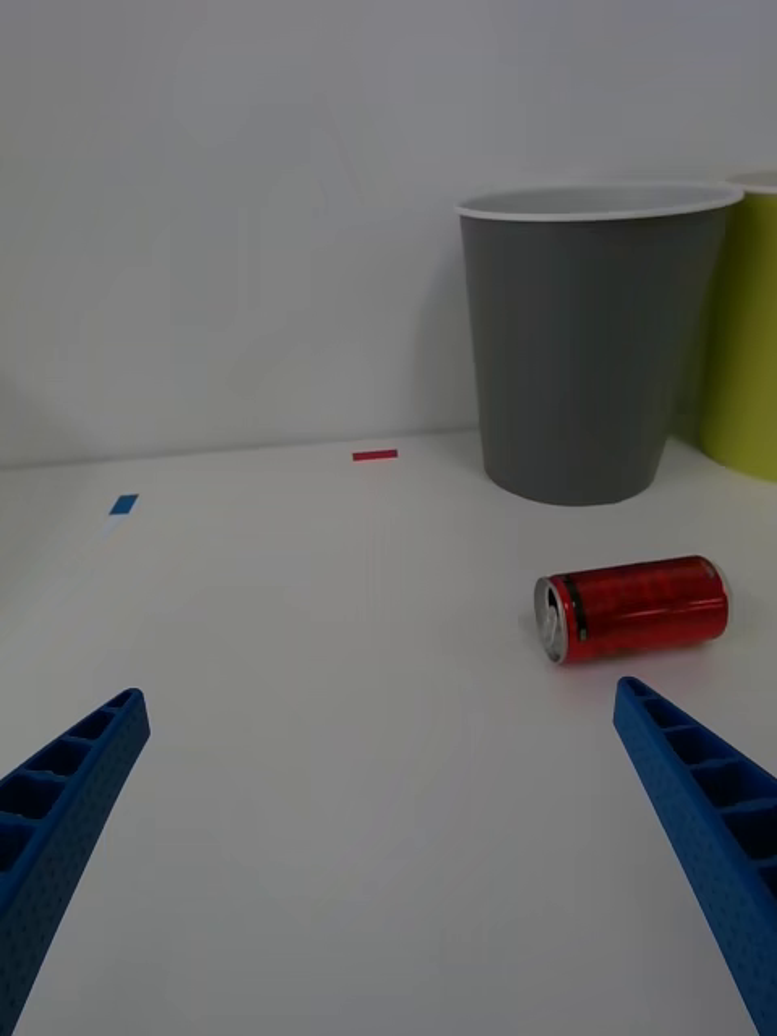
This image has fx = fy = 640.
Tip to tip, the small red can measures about 4 inches.
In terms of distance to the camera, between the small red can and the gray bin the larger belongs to the gray bin.
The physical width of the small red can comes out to 2 inches.
